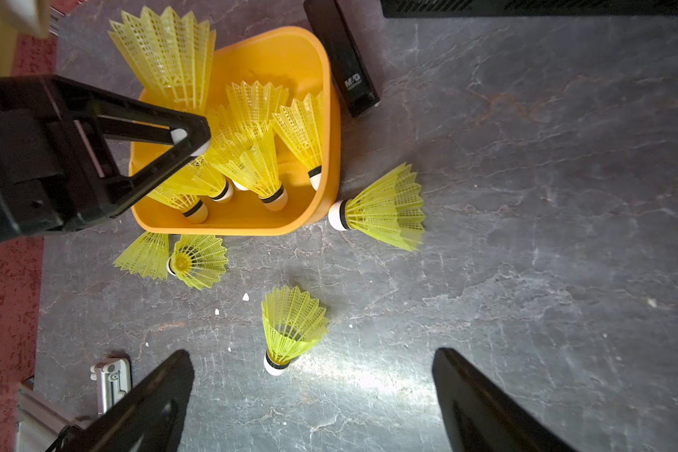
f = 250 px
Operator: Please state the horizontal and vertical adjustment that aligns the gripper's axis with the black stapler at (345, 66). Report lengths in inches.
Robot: Shift 1.1 inches to the right and 4.0 inches up.
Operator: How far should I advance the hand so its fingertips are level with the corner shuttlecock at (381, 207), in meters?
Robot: Approximately 0.109 meters.
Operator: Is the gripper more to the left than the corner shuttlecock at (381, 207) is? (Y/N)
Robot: Y
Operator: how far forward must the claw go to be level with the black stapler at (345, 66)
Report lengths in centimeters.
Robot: 18.8 centimeters from the fingertips.
